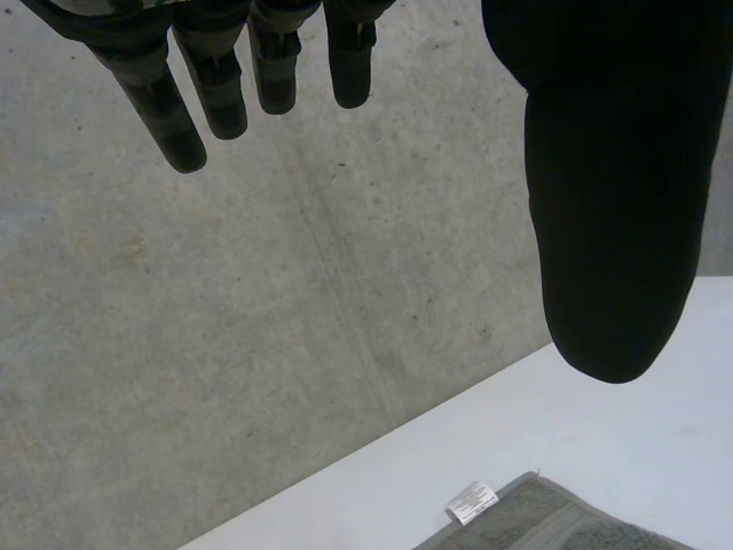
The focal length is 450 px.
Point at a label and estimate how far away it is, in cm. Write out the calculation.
Position in the image: (470, 502)
Endpoints: (451, 517), (490, 488)
Apparent size = sqrt((490 - 451)**2 + (517 - 488)**2) = 49 px
Real size ~ 4.9 cm
Depth = focal length * real size / apparent size = 450 * 4.9 / 49 = 45.0 cm
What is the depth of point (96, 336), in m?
0.598
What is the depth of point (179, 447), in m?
0.628
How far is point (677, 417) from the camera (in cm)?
48.7
